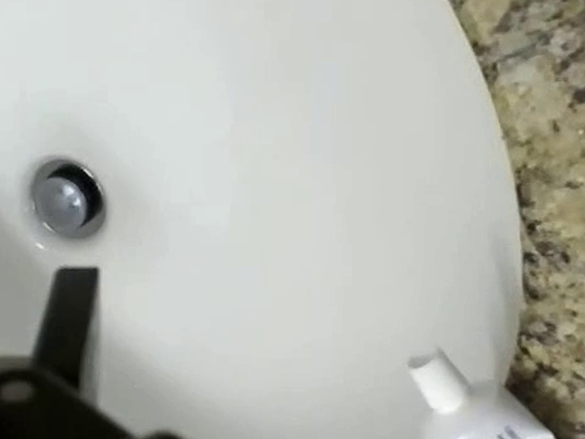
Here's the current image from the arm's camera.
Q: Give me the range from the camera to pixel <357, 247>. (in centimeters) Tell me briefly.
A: Seen from the camera, pixel <357, 247> lies at a depth of 38.3 cm.
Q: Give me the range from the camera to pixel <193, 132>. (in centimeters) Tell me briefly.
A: Seen from the camera, pixel <193, 132> lies at a depth of 38.7 cm.
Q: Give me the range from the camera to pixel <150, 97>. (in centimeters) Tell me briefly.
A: Seen from the camera, pixel <150, 97> lies at a depth of 38.7 cm.
